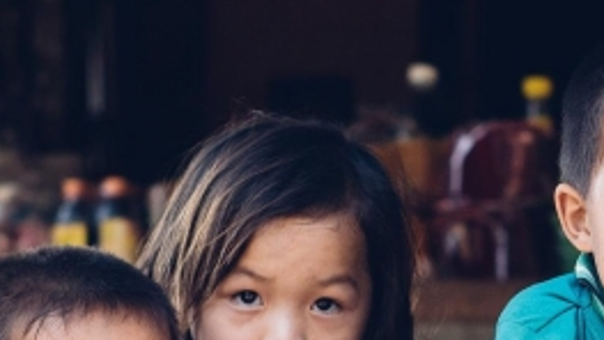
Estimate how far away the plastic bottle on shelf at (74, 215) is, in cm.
385.2
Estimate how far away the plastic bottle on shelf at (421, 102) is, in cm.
432.4
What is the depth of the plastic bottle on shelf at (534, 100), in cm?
404.7
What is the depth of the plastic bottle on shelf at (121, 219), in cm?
379.5
